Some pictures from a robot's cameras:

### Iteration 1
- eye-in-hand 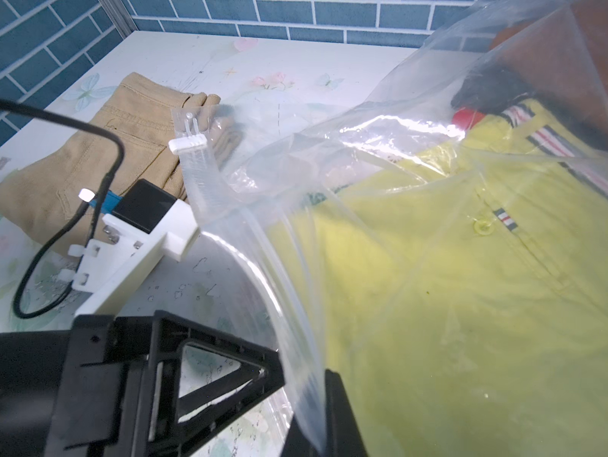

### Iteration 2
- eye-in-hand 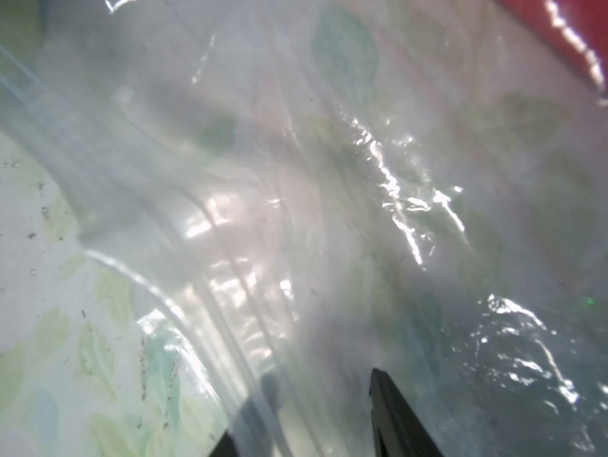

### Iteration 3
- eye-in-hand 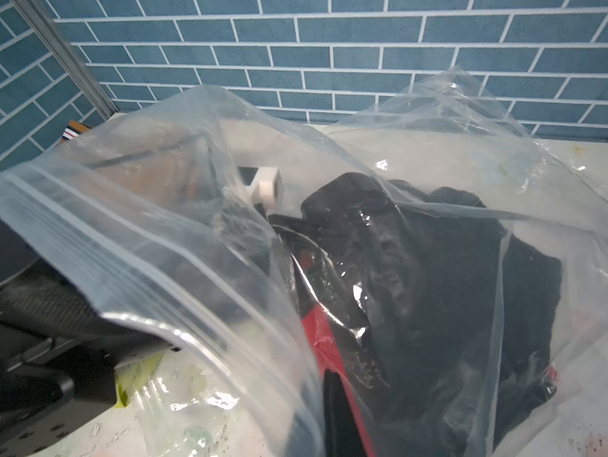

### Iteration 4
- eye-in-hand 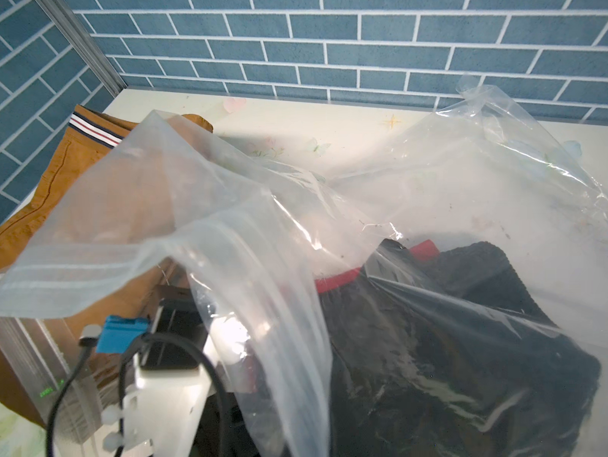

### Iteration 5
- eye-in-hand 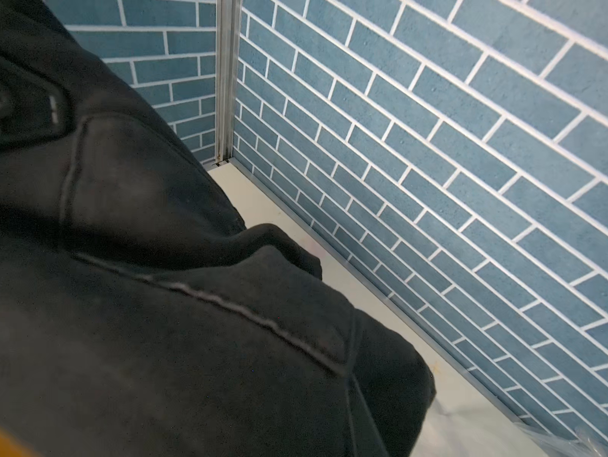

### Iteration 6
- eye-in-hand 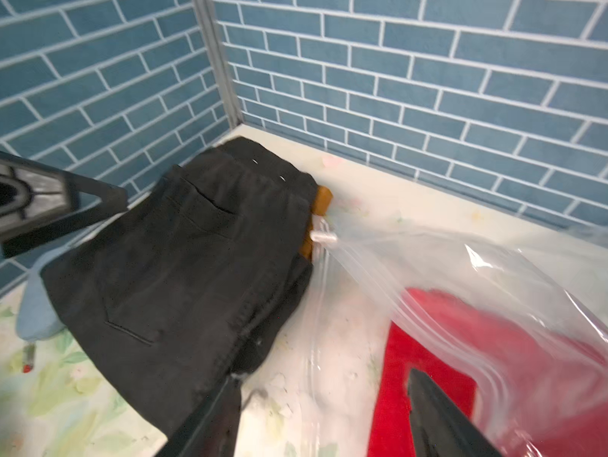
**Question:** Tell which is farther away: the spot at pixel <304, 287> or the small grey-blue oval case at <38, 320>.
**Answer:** The small grey-blue oval case at <38, 320>

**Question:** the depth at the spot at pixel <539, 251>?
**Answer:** 0.434 meters

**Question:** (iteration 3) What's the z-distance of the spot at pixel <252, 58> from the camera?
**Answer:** 0.560 meters

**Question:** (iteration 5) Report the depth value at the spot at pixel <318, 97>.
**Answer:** 0.502 meters

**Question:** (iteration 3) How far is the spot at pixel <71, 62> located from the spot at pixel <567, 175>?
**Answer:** 1.054 meters

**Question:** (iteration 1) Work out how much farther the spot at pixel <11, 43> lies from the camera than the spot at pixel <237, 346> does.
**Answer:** 0.363 meters

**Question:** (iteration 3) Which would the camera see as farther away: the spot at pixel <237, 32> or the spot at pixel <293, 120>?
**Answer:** The spot at pixel <293, 120>

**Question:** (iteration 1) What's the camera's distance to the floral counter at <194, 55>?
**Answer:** 0.553 meters

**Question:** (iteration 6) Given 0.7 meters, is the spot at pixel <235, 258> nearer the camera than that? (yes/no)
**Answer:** Yes

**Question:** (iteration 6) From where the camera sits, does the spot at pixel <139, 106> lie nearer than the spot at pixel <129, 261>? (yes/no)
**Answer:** No

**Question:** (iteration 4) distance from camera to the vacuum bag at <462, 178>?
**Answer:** 0.397 meters

